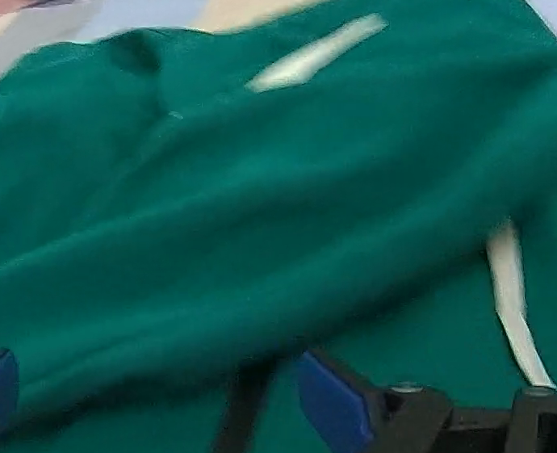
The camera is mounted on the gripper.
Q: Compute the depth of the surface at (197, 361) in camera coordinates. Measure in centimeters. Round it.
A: It's roughly 24 centimeters from the lens.
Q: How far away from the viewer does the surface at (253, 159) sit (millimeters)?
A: Somewhere near 300 millimeters.
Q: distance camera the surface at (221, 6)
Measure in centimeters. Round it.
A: Maybe 72 centimeters.
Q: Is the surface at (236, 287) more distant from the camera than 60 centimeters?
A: no
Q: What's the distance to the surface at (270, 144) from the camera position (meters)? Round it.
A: 0.31 meters.
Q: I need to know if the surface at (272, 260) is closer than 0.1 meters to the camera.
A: no
